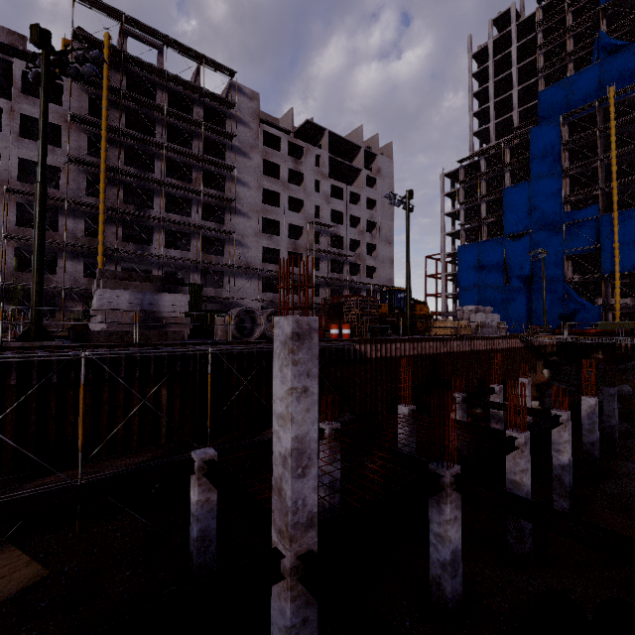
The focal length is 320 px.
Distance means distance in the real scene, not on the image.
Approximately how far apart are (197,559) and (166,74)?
1706 inches

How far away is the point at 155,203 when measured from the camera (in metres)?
34.7

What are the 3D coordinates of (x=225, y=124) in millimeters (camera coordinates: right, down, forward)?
(-11960, -25148, 41375)

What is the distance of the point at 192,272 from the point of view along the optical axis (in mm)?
36969

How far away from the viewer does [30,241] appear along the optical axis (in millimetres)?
28203

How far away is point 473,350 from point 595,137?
40813 mm

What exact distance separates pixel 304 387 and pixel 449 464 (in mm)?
5589

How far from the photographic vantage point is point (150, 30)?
33.8 metres

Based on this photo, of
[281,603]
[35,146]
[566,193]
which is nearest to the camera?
[281,603]

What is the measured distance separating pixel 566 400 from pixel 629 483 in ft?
20.2

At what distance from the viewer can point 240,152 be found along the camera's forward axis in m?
41.1

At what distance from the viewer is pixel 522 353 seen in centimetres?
3519

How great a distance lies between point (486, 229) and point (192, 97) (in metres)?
49.9

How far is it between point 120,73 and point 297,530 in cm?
4449

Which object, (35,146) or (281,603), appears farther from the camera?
(35,146)

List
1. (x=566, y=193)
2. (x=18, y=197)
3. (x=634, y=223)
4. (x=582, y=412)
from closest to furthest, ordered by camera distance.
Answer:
(x=582, y=412), (x=18, y=197), (x=634, y=223), (x=566, y=193)

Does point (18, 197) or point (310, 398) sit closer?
point (310, 398)

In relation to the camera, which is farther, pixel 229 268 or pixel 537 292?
pixel 537 292

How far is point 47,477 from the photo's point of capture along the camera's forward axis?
10.0 meters

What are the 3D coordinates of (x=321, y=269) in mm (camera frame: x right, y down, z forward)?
(686, -7389, 48750)

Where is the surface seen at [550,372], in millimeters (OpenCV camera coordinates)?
(27251, 6450, 37188)

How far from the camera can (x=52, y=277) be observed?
95.9 feet

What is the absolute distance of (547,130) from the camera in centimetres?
4778
